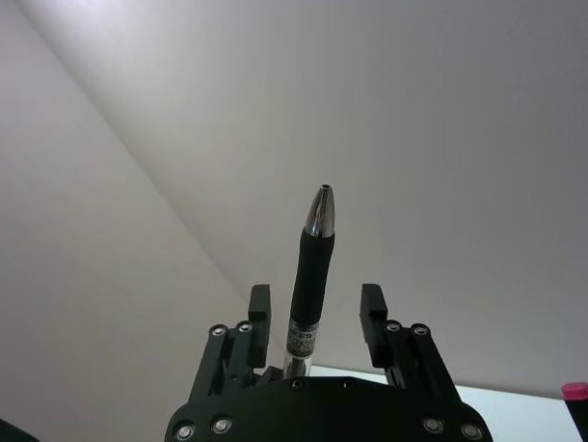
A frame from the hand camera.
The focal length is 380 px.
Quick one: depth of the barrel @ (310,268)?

14.2 centimetres

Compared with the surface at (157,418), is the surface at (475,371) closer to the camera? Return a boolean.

true

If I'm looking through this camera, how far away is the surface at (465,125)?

29.8 centimetres

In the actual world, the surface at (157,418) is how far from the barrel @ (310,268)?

83.6 centimetres

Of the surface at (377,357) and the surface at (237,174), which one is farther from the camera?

the surface at (237,174)

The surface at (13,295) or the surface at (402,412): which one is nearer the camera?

the surface at (402,412)

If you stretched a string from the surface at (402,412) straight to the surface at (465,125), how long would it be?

25.5 centimetres

